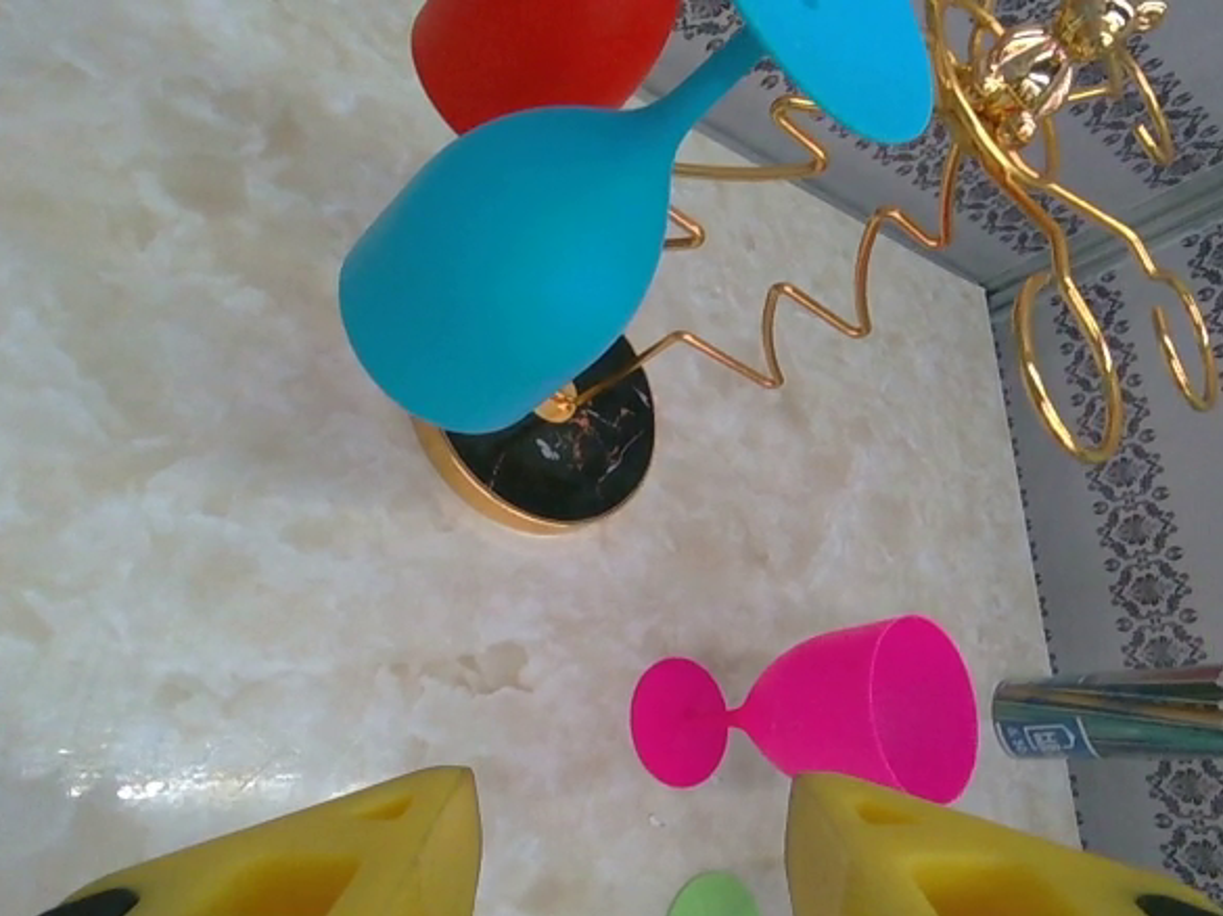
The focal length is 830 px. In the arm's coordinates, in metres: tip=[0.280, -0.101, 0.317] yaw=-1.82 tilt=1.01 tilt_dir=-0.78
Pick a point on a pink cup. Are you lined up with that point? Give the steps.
Pink cup: pixel (862, 699)
Going straight down, the gripper lands at: (144, 812)
Error right in the picture ≈ 0.229 m
Error up in the picture ≈ 0.047 m
Picture right, in the arm's axes = (cos(yaw), sin(yaw)) = (cos(-1.82), sin(-1.82)) = (-0.247, -0.969)
Picture up, in the arm's axes = (-sin(yaw), cos(yaw)) = (0.969, -0.247)
Move = error right · picture right + error up · picture up = 0.229 · (-0.247, -0.969) + 0.047 · (0.969, -0.247) = (-0.011, -0.234) m
Goal = tip + move = (0.280, -0.101) + (-0.011, -0.234) = (0.269, -0.335) m
Distance to move = √((-0.011)² + (-0.234)²) = 0.234 m
Lined up (within 0.02 m)? 0.234 ≥ 0.02, so no
